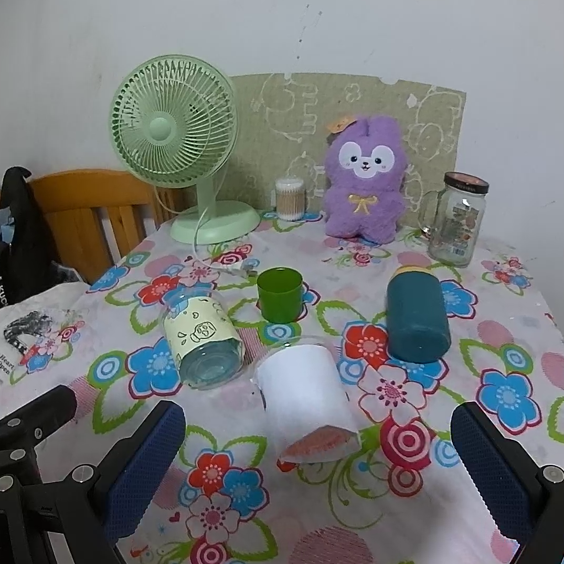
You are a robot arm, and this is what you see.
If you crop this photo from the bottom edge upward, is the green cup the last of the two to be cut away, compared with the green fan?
no

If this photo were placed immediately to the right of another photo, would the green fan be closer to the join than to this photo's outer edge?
yes

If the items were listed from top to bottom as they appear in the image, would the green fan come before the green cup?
yes

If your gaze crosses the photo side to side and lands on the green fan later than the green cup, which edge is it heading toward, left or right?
left

